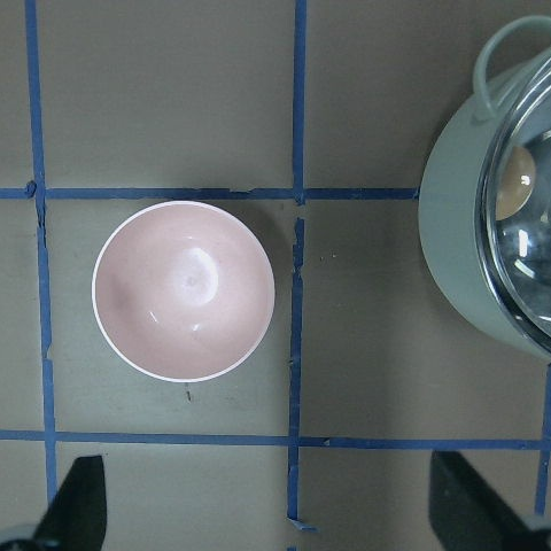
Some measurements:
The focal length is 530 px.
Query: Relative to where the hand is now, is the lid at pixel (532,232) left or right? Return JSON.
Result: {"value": "right"}
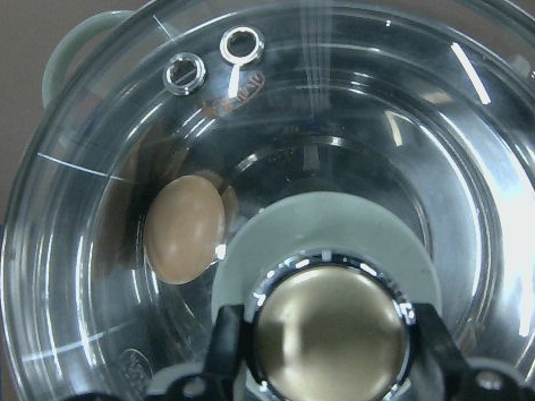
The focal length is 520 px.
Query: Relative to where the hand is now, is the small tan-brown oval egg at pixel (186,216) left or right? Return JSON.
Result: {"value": "left"}
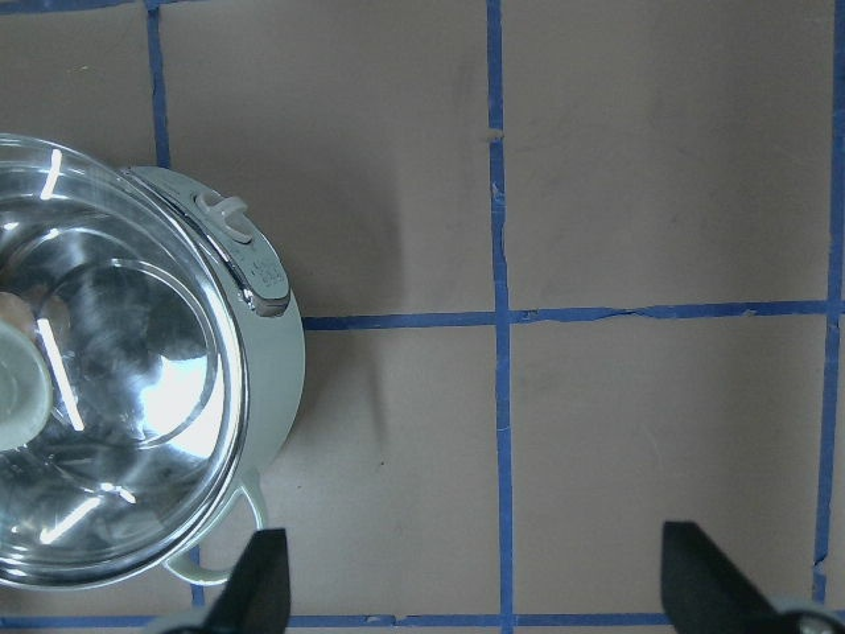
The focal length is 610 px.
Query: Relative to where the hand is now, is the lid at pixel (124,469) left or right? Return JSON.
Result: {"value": "left"}
